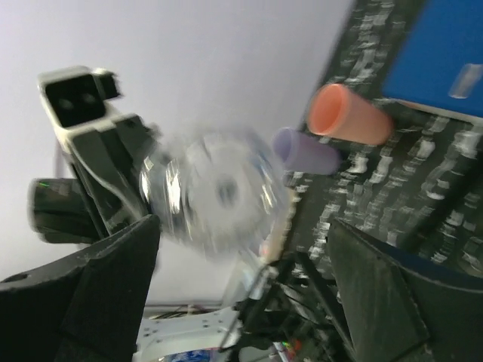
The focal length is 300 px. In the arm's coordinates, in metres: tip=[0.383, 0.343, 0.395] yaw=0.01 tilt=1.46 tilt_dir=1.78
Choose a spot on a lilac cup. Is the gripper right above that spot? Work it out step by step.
Lilac cup: pixel (306, 151)
Spot straight below the gripper: right of the image
Offset right in the image ≈ -0.231 m
Offset up in the image ≈ 0.263 m
Image right, in the arm's axes = (cos(yaw), sin(yaw)) = (cos(0.01), sin(0.01)) = (1.000, 0.010)
Image up, in the arm's axes = (-sin(yaw), cos(yaw)) = (-0.010, 1.000)
Move = offset right * image right + offset up * image up = -0.231 * (1.000, 0.010) + 0.263 * (-0.010, 1.000) = (-0.234, 0.261) m
Target = tip + move = (0.383, 0.343) + (-0.234, 0.261) = (0.149, 0.604) m
Distance to move = sqrt((-0.234)^2 + 0.261^2) = 0.351 m
Lined up (within 0.02 m)? 0.351 >= 0.02, so no
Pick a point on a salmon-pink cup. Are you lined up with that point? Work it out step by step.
Salmon-pink cup: pixel (351, 113)
Spot straight below the gripper: right of the image
Offset right in the image ≈ -0.106 m
Offset up in the image ≈ 0.258 m
Image right, in the arm's axes = (cos(yaw), sin(yaw)) = (cos(0.01), sin(0.01)) = (1.000, 0.010)
Image up, in the arm's axes = (-sin(yaw), cos(yaw)) = (-0.010, 1.000)
Move = offset right * image right + offset up * image up = -0.106 * (1.000, 0.010) + 0.258 * (-0.010, 1.000) = (-0.109, 0.257) m
Target = tip + move = (0.383, 0.343) + (-0.109, 0.257) = (0.274, 0.600) m
Distance to move = sqrt((-0.109)^2 + 0.257^2) = 0.279 m
Lined up (within 0.02 m)? 0.279 >= 0.02, so no
